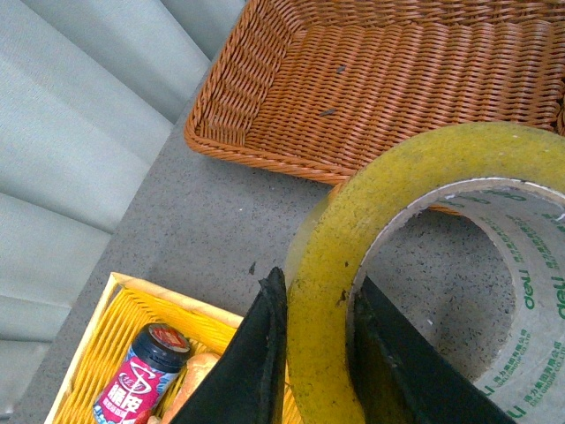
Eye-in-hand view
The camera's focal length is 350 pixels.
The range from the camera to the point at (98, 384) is 30.7 cm.
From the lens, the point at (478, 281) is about 24.7 cm away.
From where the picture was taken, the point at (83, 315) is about 40.6 cm away.
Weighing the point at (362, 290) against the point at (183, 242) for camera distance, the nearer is the point at (362, 290).
